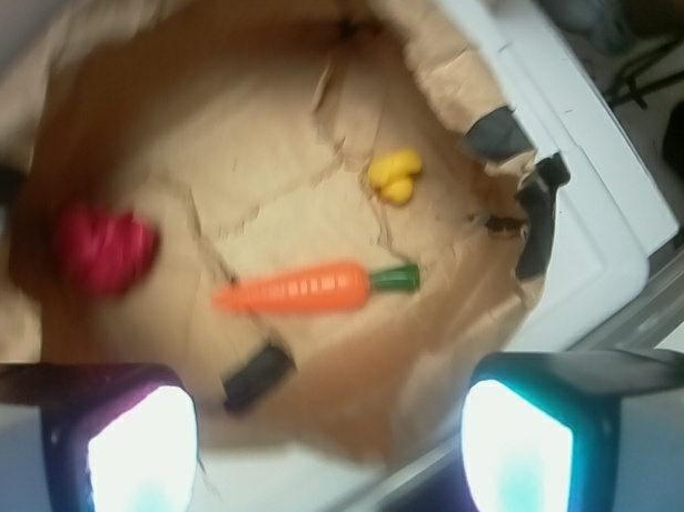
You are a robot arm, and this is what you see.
Input: Could you estimate how far the spot at (535, 101) is from the camera? Round it.
Output: I'd say 24 cm.
Input: depth from camera for the spot at (146, 292)
Round it.
Output: It's 23 cm away.
Input: Find the depth of the spot at (293, 87). Round it.
Output: 24 cm from the camera.
Input: How far does the spot at (56, 208) lie from the point of view of this shot? Round it.
Output: That's 20 cm.
Input: the camera and the spot at (103, 244) less than 10 cm apart? (yes/no)
Output: No
Input: From where this photo was taken, how far away is the spot at (602, 217)? Round it.
Output: It's about 24 cm away.
Input: Is the spot at (378, 36) less than 9 cm from the camera? (yes/no)
Output: No
Input: dist the spot at (535, 101) to the spot at (293, 87)? Round it.
Output: They're about 16 cm apart.
